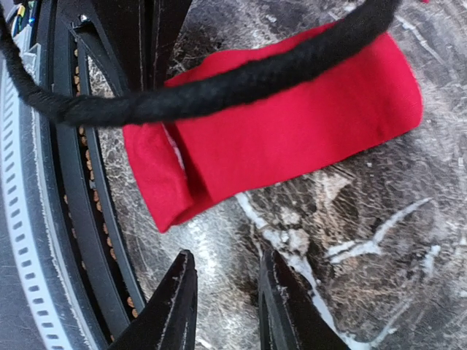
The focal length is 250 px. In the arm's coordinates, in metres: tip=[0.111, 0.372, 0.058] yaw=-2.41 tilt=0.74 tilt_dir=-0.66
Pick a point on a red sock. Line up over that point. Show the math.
Red sock: at (270, 141)
Spot straight below the gripper: (245, 243)
Gap right in the picture ≈ 0.013 m
Gap up in the picture ≈ 0.052 m
Picture right, in the arm's axes = (cos(yaw), sin(yaw)) = (cos(-2.41), sin(-2.41)) = (-0.744, -0.668)
Picture up, in the arm's axes = (-sin(yaw), cos(yaw)) = (0.668, -0.744)
Move = gap right · picture right + gap up · picture up = 0.013 · (-0.744, -0.668) + 0.052 · (0.668, -0.744) = (0.025, -0.047) m
New position = tip + move = (0.111, 0.372) + (0.025, -0.047) = (0.136, 0.325) m
Distance to move = √(0.025² + (-0.047)²) = 0.053 m
Already lined up (within 0.02 m)? 0.053 ≥ 0.02, so no
